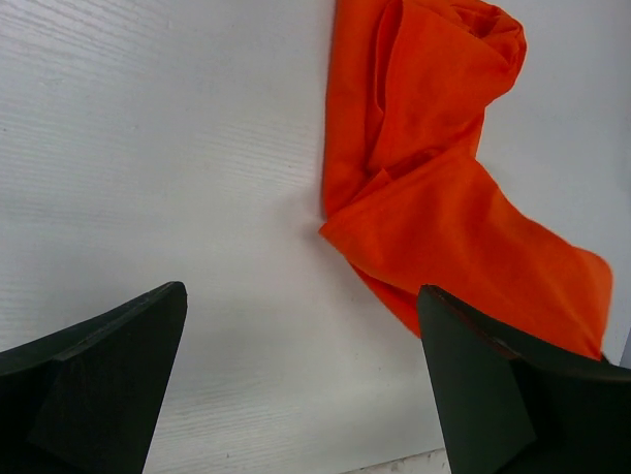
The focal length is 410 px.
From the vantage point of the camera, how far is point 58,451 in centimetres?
7.6

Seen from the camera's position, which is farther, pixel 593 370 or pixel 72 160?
pixel 72 160

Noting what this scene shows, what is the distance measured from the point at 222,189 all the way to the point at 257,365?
0.441 feet

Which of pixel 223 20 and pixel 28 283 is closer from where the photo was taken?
pixel 28 283

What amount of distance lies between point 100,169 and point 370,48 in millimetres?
195

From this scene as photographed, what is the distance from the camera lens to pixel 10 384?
6.5 centimetres

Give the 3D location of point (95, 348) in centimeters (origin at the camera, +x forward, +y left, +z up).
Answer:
(8.9, 4.9, -2.5)

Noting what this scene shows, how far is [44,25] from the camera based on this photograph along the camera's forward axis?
7.87 inches

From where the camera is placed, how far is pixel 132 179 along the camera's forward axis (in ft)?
0.767

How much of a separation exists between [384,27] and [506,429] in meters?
0.274

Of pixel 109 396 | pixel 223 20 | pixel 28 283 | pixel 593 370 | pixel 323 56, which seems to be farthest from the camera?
pixel 323 56

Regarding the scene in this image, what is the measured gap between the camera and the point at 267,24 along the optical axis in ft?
0.847

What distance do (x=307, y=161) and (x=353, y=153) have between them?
0.035 m

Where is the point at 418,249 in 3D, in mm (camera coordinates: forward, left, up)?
(266, -68, -8)

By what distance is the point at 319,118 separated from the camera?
290mm

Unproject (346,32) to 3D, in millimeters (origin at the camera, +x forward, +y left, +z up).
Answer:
(281, -21, 141)

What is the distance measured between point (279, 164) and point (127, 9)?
0.403 feet

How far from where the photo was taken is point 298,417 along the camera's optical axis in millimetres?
333

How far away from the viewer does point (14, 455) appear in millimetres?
67

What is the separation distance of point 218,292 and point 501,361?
0.723 ft

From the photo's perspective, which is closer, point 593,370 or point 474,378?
point 593,370

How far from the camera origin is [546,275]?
23.8 centimetres

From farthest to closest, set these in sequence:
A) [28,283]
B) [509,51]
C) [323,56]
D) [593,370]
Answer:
[509,51]
[323,56]
[28,283]
[593,370]
